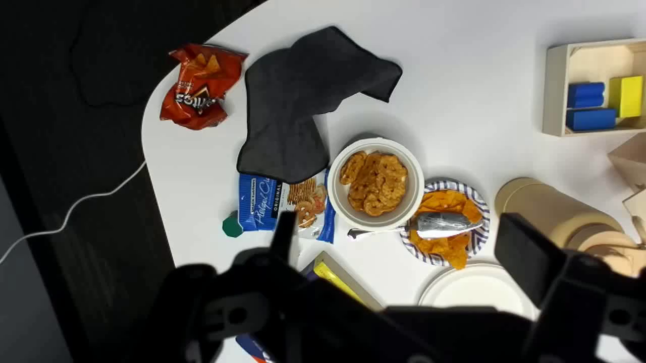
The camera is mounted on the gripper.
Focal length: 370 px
Taking depth into account, what's the distance between the sorter at (631, 159) and the spot at (135, 119)? Tell me briefly. Answer: Straight line: 1.56 m.
Which is the more faraway one, the sorter at (631, 159) or the spot at (12, 345)? Tell me briefly. Answer: The spot at (12, 345) is more distant.
i need the depth for the spot at (135, 119)
Tell me briefly. Answer: 1.49 m or so.
Guess how far the spot at (388, 237) is from the lens. Tell me briefly. Answer: Depth: 0.68 m.
If you stretched a string from the spot at (12, 345) straight to the spot at (336, 275), how long would it be? Tell me briefly. Answer: 1.54 m
